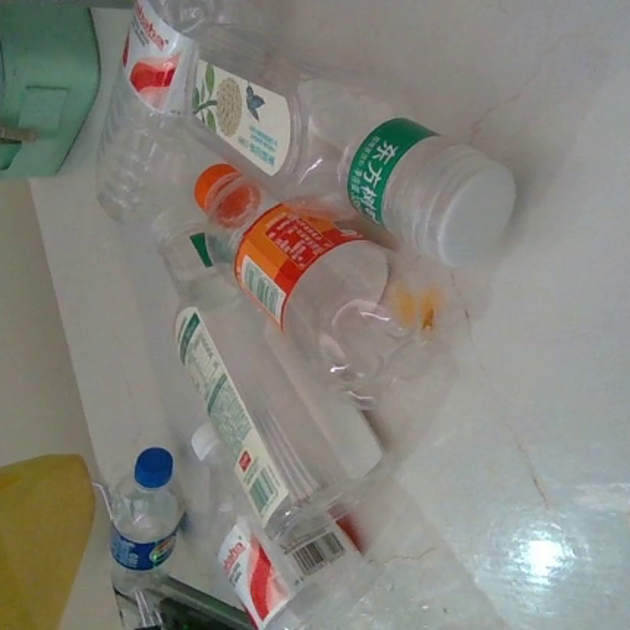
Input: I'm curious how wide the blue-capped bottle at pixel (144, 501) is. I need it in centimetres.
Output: 5.6
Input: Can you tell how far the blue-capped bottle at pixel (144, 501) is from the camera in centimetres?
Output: 48.2
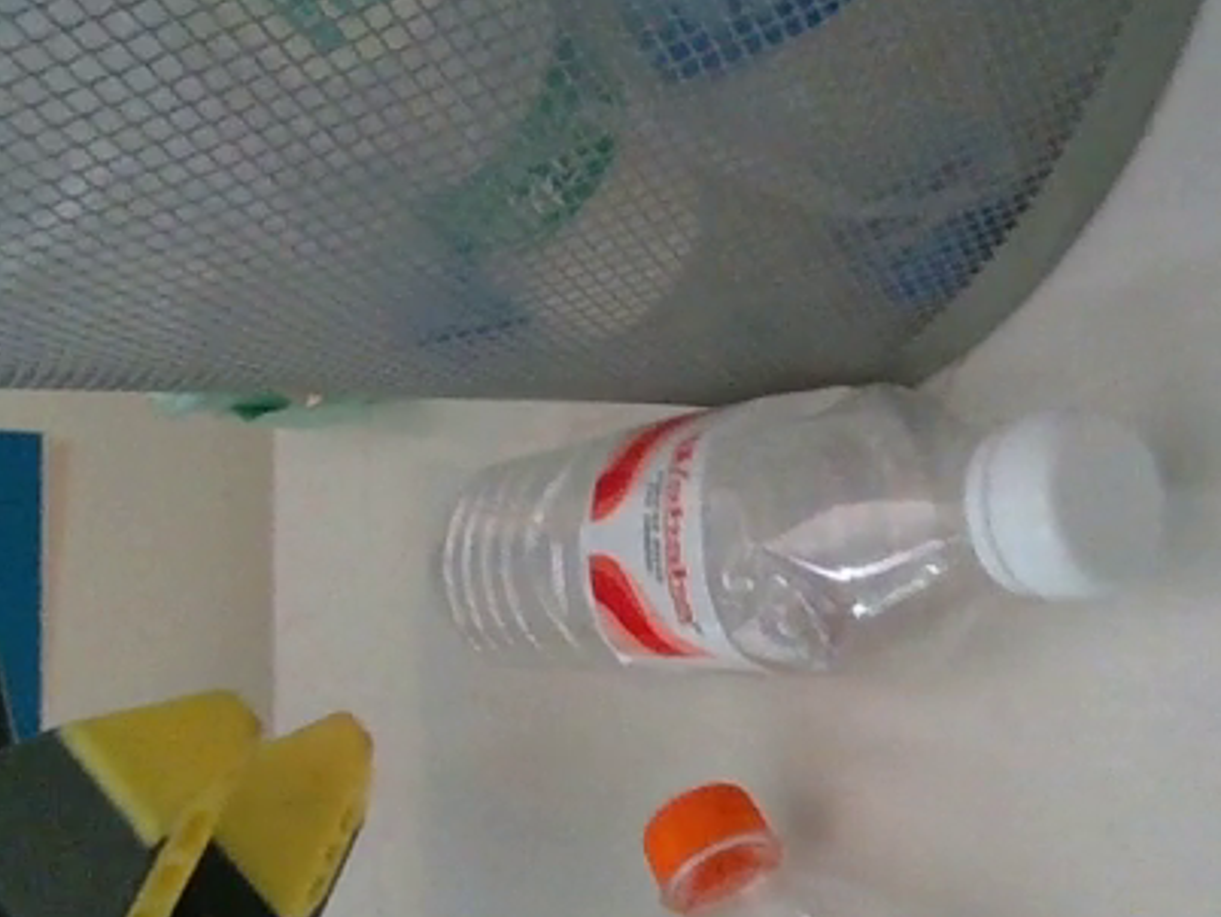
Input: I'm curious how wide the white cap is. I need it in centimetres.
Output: 3.3
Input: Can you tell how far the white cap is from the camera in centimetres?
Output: 18.7
